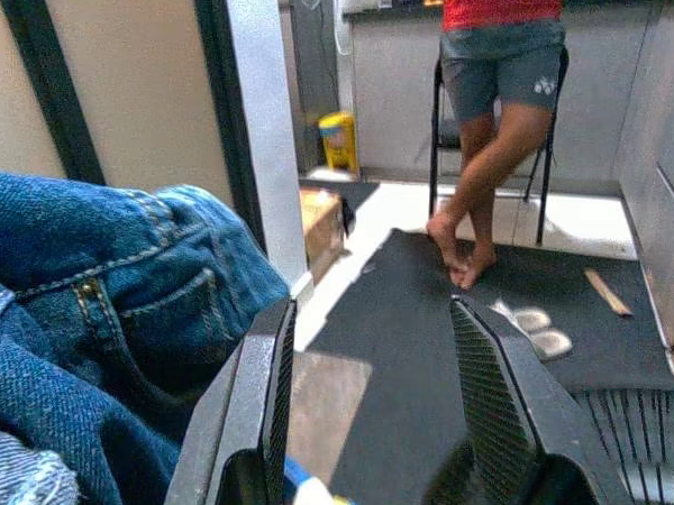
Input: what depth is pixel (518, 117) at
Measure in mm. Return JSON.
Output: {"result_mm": 1205}
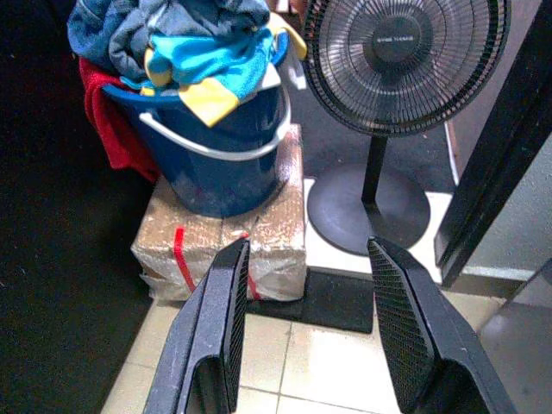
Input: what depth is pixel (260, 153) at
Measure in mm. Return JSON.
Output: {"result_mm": 558}
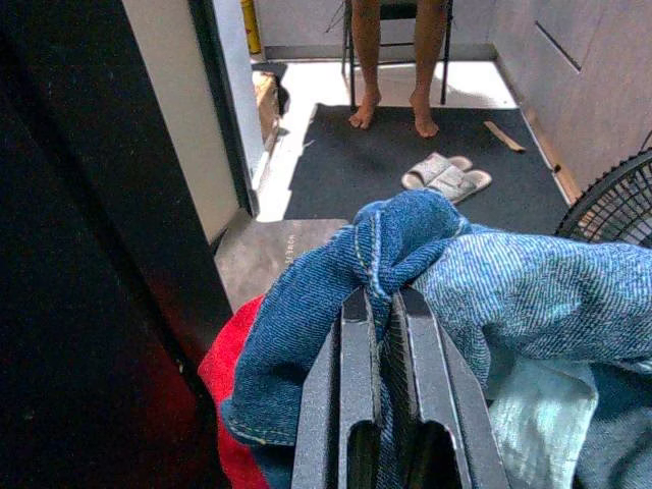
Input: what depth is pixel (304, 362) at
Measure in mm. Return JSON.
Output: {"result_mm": 110}
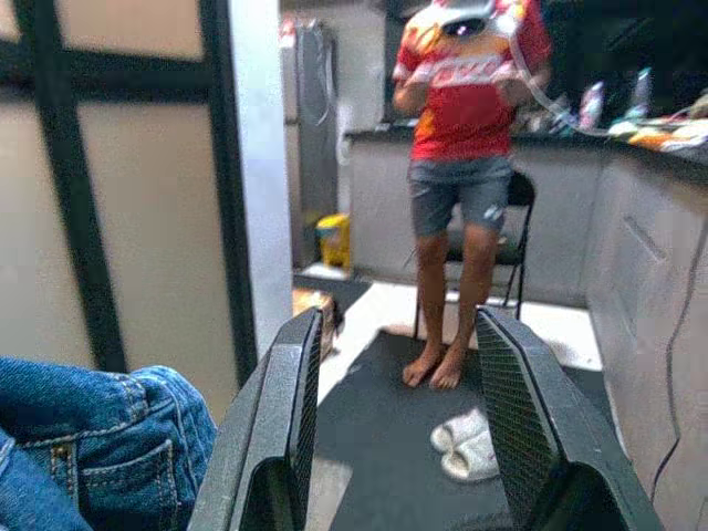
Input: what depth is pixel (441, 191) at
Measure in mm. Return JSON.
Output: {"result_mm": 1433}
